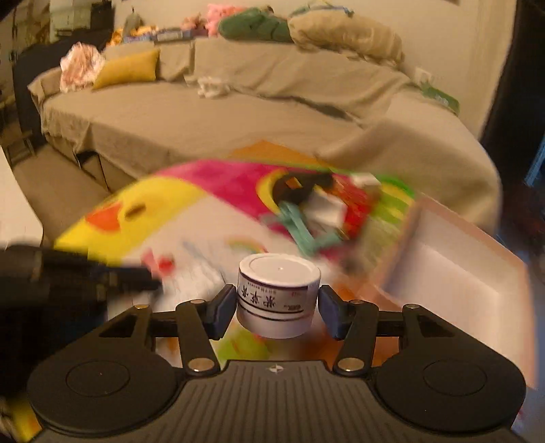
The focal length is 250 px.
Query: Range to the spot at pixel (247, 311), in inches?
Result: 4.6
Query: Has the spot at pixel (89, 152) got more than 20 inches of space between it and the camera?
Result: Yes.
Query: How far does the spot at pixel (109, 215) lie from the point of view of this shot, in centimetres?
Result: 27.0
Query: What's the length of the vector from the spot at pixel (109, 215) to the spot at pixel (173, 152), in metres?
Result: 0.406
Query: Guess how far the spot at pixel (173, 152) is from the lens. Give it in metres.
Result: 0.624
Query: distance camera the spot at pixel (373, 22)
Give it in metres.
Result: 0.690
